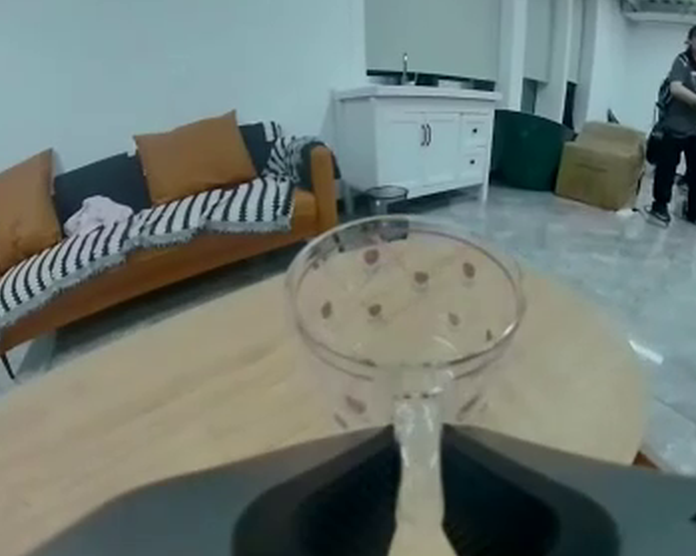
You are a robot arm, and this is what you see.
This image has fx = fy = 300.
Measured from the camera, the farther of the spot at [385, 52] and the spot at [244, 194] is the spot at [385, 52].
Seen from the camera, the spot at [535, 389] lies at a depth of 0.25 m.
Measured from the camera, the spot at [619, 36] is 2.65 m away.
The spot at [439, 156] sits deeper in the scene than the spot at [427, 248], by 1.60 m.
The camera is separated from the spot at [525, 22] by 2.08 m.
A string stretched from the spot at [244, 194] to the spot at [525, 22] would measure 3.09 m.
